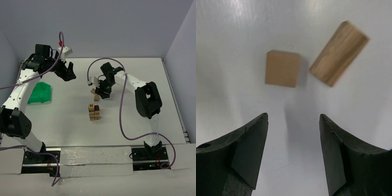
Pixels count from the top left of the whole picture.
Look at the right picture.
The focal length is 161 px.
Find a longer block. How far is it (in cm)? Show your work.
Location: (339, 54)
Edges: (319, 79), (357, 28)
Apparent size = √((357 - 319)² + (79 - 28)²) = 64 px
Actual size ≈ 5.9 cm
Depth = focal length × actual size / apparent size = 161 × 5.9 / 64 = 14.8 cm
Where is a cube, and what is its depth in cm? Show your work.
Location: (282, 68)
Edges: (266, 66), (298, 70)
Apparent size = √((298 - 266)² + (70 - 66)²) = 32 px
Actual size ≈ 3.0 cm
Depth = focal length × actual size / apparent size = 161 × 3.0 / 32 = 15.1 cm
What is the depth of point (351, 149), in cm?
6.7
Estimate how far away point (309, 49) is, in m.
0.169
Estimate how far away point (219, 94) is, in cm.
18.8
